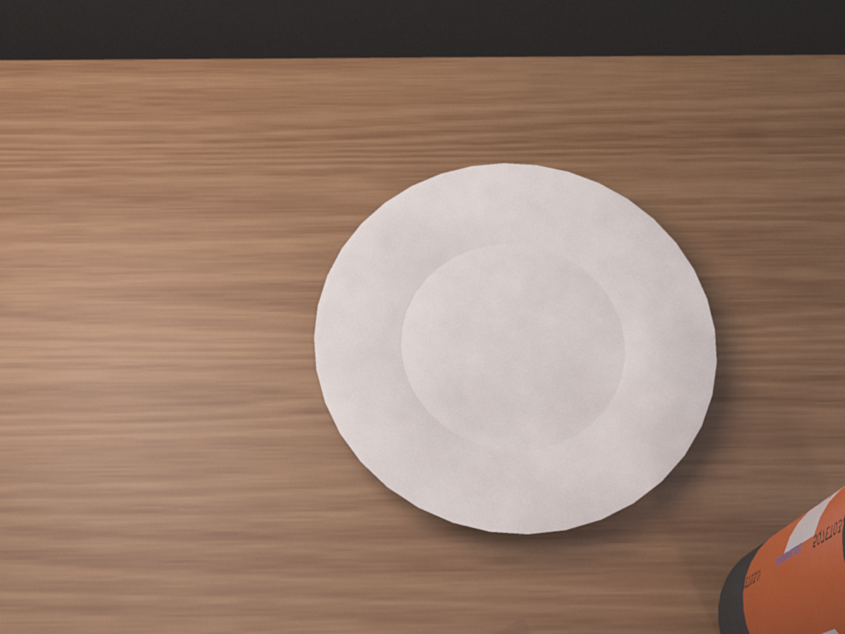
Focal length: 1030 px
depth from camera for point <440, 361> 0.514 m
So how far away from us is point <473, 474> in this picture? 0.484 m
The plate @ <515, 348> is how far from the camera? 0.517 m
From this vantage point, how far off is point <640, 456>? 0.485 m
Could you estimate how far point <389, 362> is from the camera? 0.511 m
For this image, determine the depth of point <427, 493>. 0.476 m
